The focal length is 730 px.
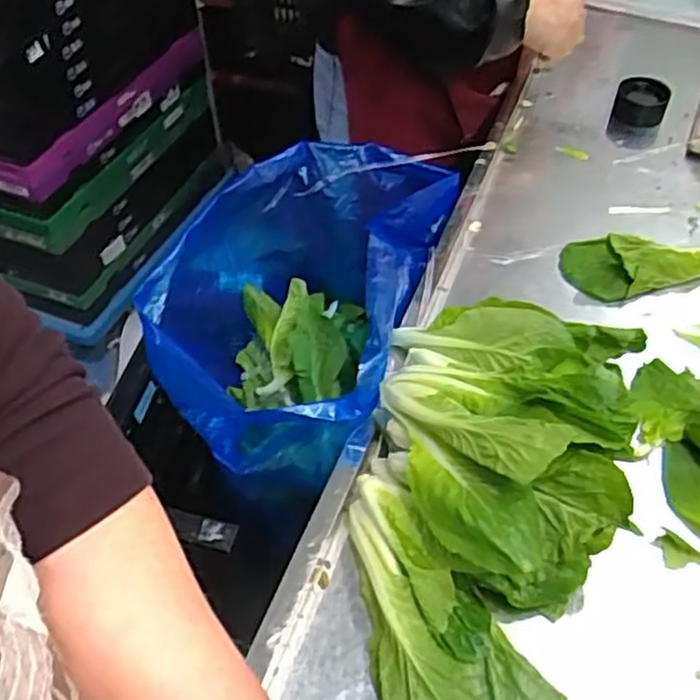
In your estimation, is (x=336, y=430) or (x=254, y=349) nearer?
(x=336, y=430)

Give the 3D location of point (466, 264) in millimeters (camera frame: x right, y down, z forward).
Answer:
(125, -92, 781)

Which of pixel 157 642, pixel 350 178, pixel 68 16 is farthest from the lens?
pixel 68 16

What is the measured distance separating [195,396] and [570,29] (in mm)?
619

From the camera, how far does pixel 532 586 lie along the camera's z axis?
1.728 ft

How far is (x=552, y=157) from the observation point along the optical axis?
91.6 cm

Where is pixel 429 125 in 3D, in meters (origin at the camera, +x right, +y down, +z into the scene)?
(0.111, -0.313, 1.008)

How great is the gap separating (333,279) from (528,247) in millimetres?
256

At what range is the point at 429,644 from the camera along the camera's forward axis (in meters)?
0.50

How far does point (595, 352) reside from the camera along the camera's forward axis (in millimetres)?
662

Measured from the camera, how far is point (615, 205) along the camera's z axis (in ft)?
2.74

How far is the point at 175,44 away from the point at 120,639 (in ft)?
5.07

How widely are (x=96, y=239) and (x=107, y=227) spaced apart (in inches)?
1.55

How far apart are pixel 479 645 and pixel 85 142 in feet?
4.17

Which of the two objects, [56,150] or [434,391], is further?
[56,150]

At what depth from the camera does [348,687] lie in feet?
1.70

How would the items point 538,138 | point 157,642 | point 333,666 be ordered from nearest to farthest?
point 157,642 → point 333,666 → point 538,138

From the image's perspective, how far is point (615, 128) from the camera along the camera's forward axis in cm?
95.7

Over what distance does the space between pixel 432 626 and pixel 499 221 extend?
0.49m

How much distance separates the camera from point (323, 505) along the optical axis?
22.93 inches

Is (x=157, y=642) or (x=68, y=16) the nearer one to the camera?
(x=157, y=642)

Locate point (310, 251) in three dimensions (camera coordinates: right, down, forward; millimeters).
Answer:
(-47, -118, 879)

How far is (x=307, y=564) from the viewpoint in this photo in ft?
1.82
